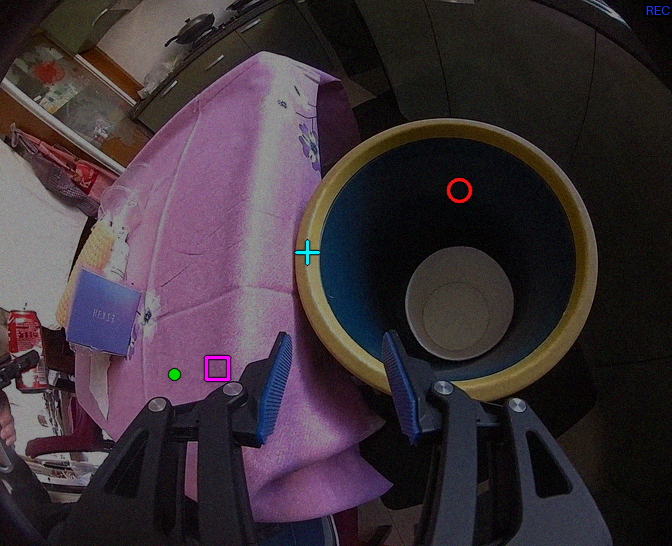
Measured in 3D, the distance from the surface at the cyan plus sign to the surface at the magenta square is 0.107 m.
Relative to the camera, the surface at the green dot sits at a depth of 0.175 m.
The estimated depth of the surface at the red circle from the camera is 0.218 m.
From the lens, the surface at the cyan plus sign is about 0.195 m away.
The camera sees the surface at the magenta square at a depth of 0.156 m.
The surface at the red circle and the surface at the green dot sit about 0.303 m from each other.
